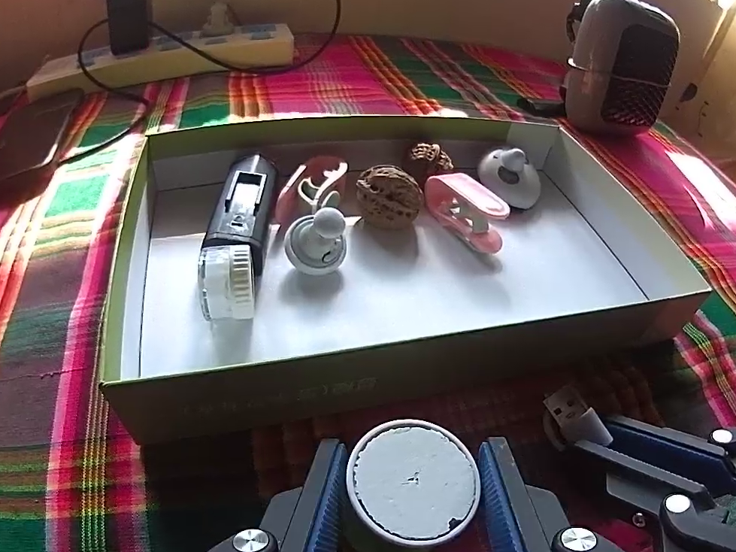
nearer the camera, the power strip or the cardboard box at pixel (417, 316): the cardboard box
dist the cardboard box at pixel (417, 316) to the pink clip at pixel (458, 201): 0.065 m
depth to the pink clip at pixel (458, 201): 0.214 m
gripper opening for the pink clip at pixel (458, 201): 0.027 m
